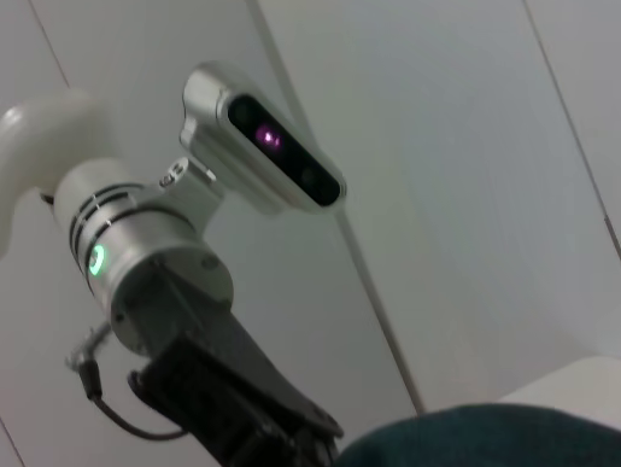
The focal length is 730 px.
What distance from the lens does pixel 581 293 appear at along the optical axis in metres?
0.73

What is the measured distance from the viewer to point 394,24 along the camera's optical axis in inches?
33.37

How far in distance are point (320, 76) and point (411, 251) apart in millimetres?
354

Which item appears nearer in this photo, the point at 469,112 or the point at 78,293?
the point at 469,112

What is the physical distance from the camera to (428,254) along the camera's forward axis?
42.19 inches

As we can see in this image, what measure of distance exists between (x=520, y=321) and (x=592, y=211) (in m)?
0.26

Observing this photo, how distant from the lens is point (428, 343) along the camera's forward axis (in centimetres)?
126.4

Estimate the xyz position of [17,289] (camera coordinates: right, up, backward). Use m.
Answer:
(-0.558, -0.106, -1.420)

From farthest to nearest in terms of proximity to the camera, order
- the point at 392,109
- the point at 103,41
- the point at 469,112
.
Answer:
the point at 103,41 → the point at 392,109 → the point at 469,112

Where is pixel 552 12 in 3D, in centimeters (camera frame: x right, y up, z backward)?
(19.6, 17.9, -59.1)

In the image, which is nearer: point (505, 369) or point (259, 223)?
point (505, 369)

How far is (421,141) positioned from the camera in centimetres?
91.5

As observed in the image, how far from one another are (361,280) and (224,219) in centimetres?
30.6

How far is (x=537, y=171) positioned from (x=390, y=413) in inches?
36.06

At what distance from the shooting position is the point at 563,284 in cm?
75.0

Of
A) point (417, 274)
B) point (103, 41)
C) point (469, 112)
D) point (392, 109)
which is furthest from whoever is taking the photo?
point (103, 41)

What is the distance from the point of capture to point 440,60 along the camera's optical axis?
787mm

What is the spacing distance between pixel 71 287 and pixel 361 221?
575mm

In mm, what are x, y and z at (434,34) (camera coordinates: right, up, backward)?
(132, 212, -777)

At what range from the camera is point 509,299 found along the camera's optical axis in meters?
0.88

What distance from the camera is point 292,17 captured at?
128.3 cm

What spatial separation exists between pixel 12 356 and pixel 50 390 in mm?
95

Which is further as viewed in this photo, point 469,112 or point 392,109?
point 392,109
